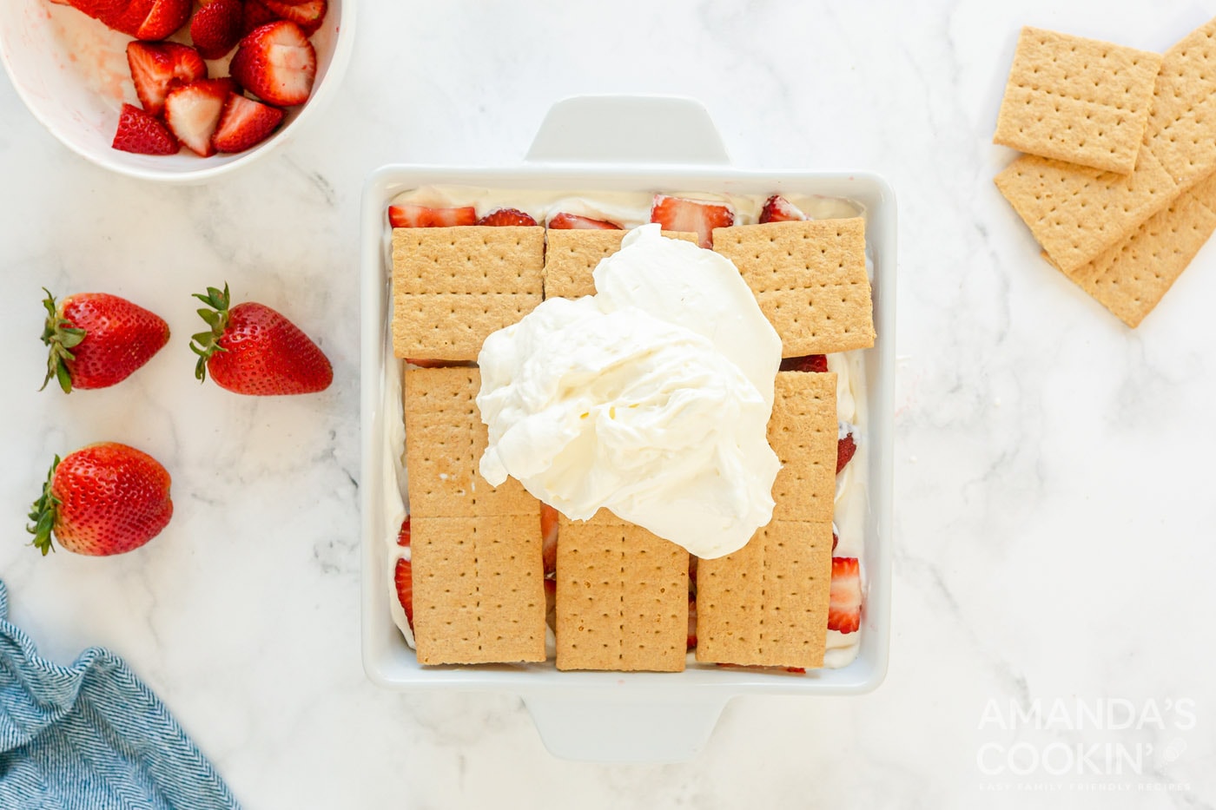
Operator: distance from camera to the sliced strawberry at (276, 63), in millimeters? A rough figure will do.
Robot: 552
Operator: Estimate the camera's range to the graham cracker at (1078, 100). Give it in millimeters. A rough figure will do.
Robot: 599
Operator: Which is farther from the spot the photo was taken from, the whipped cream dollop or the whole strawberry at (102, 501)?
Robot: whole strawberry
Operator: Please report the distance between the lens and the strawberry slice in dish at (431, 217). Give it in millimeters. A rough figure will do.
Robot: 548
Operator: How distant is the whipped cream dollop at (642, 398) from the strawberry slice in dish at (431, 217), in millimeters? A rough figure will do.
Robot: 126
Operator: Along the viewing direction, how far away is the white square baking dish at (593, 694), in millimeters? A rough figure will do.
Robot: 556
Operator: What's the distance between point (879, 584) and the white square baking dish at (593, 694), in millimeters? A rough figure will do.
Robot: 124
